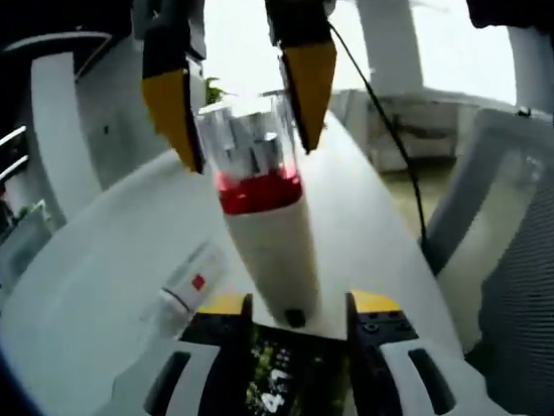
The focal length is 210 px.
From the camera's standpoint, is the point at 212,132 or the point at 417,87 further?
the point at 417,87

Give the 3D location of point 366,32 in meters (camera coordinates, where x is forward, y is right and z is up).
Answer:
(1.395, 0.817, 1.673)

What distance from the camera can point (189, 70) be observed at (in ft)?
0.22

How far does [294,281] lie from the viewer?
11.0 centimetres

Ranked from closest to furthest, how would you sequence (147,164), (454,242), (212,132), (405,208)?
(212,132), (454,242), (147,164), (405,208)

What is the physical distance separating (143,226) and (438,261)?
486mm

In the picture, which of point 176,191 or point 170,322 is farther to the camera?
point 176,191

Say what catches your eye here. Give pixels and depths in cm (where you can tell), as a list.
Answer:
- dark printed packet (273, 383): 11.1 cm
- white bottle (269, 247): 9.5 cm
- white table (90, 266)
- black cable (403, 150)
- white tube (185, 291): 18.2 cm

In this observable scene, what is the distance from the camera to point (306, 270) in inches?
4.32

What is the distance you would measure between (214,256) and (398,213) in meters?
0.23

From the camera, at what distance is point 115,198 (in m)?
0.63

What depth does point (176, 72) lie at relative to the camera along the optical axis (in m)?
0.06

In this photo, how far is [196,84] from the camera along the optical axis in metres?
0.08

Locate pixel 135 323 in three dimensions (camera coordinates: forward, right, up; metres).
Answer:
(0.171, -0.157, -0.126)

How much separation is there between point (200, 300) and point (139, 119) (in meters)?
2.65

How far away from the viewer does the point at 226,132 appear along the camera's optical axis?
0.07 meters

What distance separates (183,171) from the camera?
671mm

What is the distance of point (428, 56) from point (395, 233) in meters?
2.36
